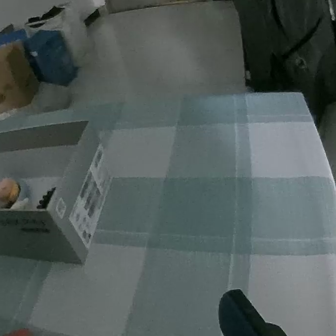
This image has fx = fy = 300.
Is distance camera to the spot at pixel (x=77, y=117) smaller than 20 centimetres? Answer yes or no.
No

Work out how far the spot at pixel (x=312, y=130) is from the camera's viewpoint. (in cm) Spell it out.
Twenty-seven centimetres

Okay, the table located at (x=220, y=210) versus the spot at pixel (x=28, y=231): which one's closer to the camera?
The spot at pixel (x=28, y=231)

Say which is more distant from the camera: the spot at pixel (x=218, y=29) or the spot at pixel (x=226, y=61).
The spot at pixel (x=218, y=29)

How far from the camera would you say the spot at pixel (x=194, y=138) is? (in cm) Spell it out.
Twenty-nine centimetres

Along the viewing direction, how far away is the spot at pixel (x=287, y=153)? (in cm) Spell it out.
Twenty-six centimetres

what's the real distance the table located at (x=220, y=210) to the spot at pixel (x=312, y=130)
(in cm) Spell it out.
Thirteen centimetres

